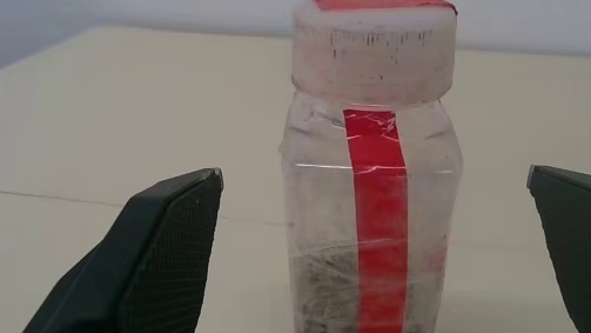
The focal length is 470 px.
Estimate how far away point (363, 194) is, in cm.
9.6
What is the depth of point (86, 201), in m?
0.30
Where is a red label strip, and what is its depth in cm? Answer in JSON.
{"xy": [380, 174], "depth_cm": 9.4}
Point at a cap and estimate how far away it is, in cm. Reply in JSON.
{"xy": [371, 48], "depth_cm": 8.4}
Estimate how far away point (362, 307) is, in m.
0.11
